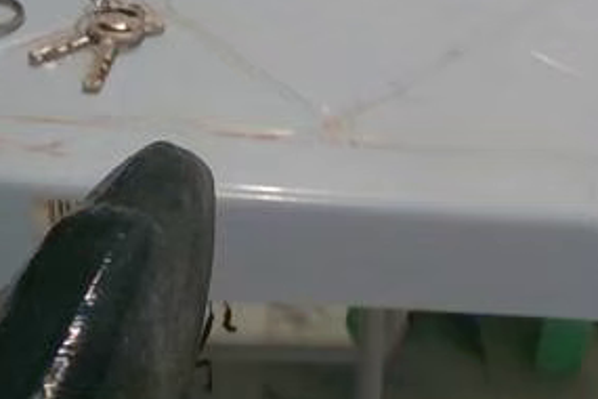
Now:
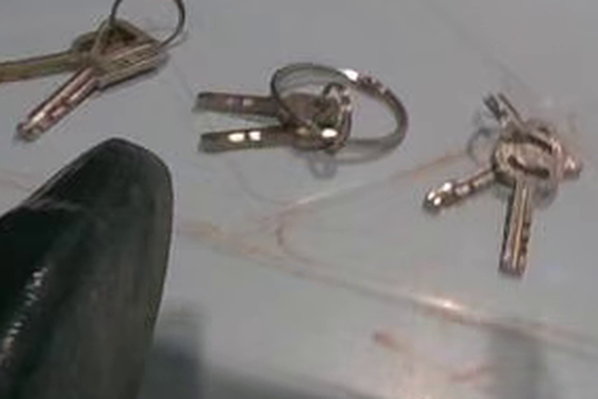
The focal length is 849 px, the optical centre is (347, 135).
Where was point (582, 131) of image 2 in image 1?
[177, 7]
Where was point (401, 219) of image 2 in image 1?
[11, 72]
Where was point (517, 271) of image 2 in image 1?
[96, 89]
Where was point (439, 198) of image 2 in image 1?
[42, 56]
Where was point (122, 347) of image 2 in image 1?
on the gripper
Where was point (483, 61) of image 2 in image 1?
out of view
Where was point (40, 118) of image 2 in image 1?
out of view
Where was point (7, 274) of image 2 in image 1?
on the gripper
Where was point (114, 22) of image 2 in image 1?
out of view
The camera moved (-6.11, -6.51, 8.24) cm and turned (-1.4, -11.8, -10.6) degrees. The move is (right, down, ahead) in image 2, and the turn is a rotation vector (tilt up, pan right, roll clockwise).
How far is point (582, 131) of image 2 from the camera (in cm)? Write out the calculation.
Match in image 1: (177, 7)
Lens distortion: small
With the camera's turn undone = (177, 7) rotated by (1.4, 11.8, 10.6) degrees = (381, -25)
Shift in x = 381 − 582 = -201 px
Pixels from centre = 381 − 347 = 34 px
Depth = (focal length × move right − pixels from centre × move ahead) ÷ shift = (849 × (-6.11) − 34 × 8.24) ÷ (-201) = (-5187.39 − 280.16) ÷ (-201) = -5467.55 ÷ (-201) = 27.2 cm
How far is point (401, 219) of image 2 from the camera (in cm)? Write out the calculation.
Match in image 1: (11, 72)
Lens distortion: small
With the camera's turn undone = (11, 72) rotated by (1.4, 11.8, 10.6) degrees = (217, 13)
Shift in y = 13 − 219 = -206 px
Pixels from centre = 13 − 135 = -122 px
Depth = (focal length × move down − pixels from centre × move ahead) ÷ shift = (849 × (-6.51) − (-122) × 8.24) ÷ (-206) = (-5526.99 − (-1005.28)) ÷ (-206) = -4521.71 ÷ (-206) = 22.0 cm
